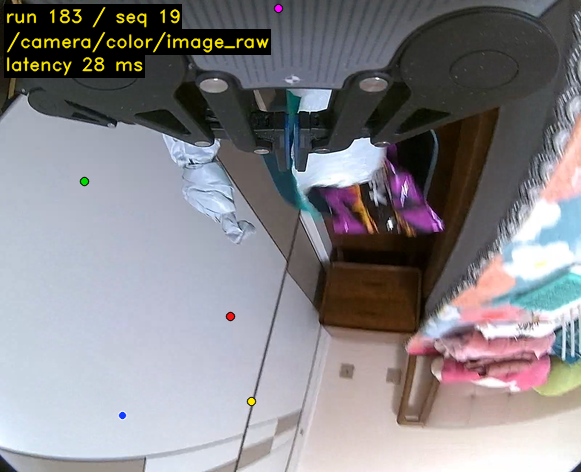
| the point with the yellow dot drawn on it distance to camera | 72.0 centimetres |
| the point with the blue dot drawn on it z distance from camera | 29.3 centimetres |
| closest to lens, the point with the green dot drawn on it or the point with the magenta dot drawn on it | the point with the magenta dot drawn on it |
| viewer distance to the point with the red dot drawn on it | 61.8 centimetres |
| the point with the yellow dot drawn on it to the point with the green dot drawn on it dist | 75.5 centimetres |
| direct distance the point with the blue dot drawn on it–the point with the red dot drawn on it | 35.9 centimetres |
